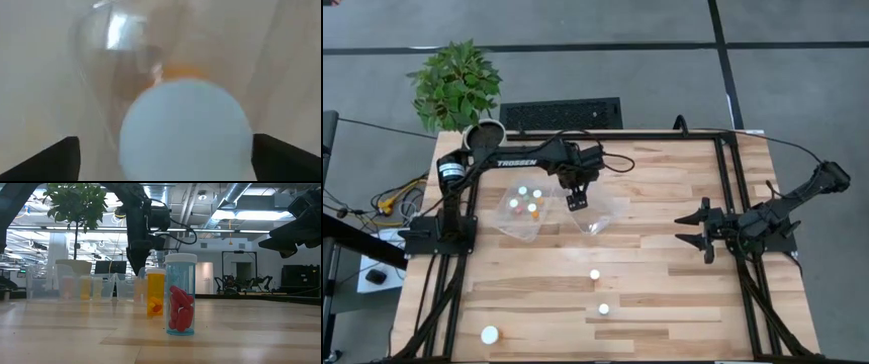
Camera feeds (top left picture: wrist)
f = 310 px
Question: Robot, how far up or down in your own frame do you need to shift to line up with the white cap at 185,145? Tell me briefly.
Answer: The white cap at 185,145 is 10 mm up.

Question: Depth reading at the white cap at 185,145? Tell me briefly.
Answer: Roughly 93 mm from the viewpoint.

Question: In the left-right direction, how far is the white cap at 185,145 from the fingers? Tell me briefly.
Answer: Should be 5 mm right.

